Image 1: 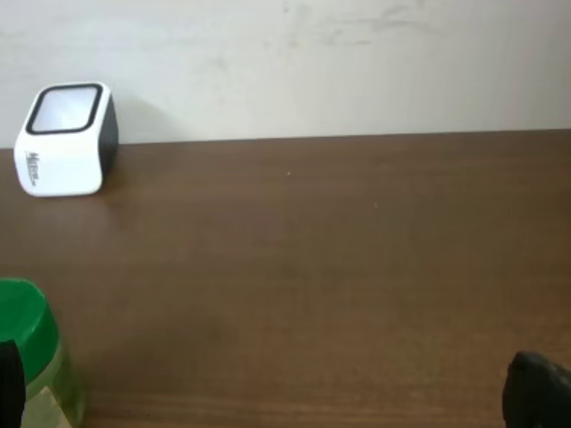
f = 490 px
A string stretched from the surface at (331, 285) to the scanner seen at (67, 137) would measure 0.315 meters.
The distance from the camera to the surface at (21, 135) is 0.499 meters.
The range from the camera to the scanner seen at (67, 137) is 0.495 meters.
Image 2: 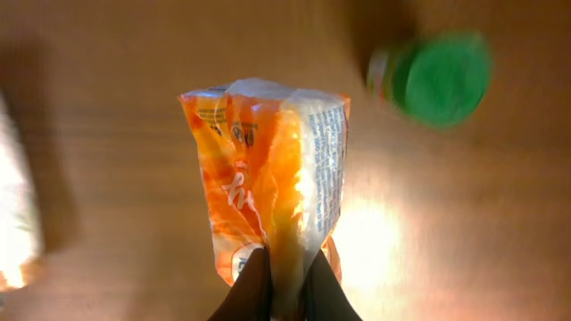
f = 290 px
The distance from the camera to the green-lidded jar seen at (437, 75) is 0.211 meters.
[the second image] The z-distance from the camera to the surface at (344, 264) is 0.369 meters.
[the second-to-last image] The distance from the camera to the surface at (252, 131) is 0.632 meters.
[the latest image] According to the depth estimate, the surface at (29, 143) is 0.280 meters from the camera.
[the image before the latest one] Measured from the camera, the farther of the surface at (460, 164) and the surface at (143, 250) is the surface at (460, 164).
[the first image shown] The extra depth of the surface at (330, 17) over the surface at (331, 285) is 0.174 meters.
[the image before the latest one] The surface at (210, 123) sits 0.627 meters from the camera.
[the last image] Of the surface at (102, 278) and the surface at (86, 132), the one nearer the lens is the surface at (86, 132).
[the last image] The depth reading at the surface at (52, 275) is 0.331 meters.
